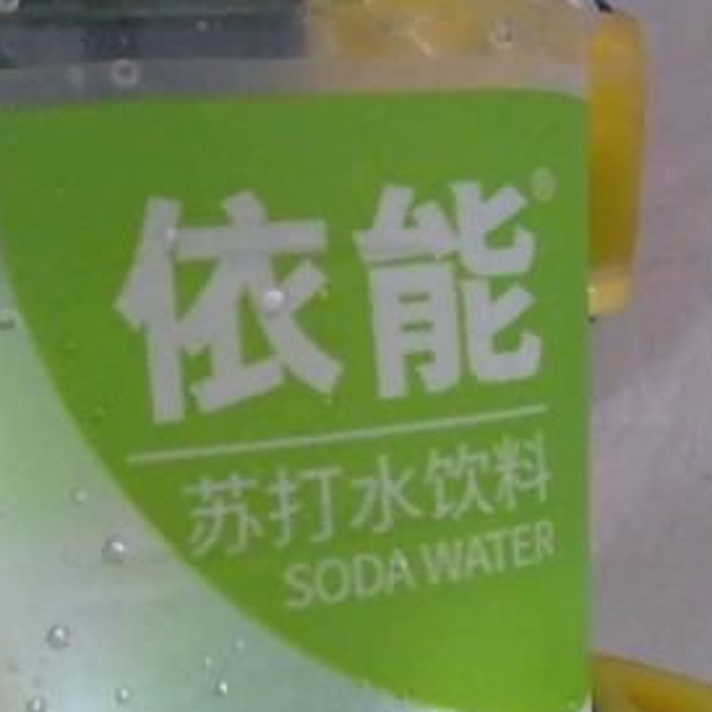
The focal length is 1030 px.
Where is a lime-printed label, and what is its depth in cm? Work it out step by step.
Pixel: (306, 311)
Endpoints: (285, 99), (290, 641)
Span in the image = sqrt((290 - 285)^2 + (641 - 99)^2) = 542 px
Actual span: about 3.1 cm
Depth = focal length * actual span / span in the image = 1030 * 3.1 / 542 = 5.9 cm
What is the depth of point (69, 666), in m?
0.059
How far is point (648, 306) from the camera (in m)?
0.500
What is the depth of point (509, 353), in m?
0.062
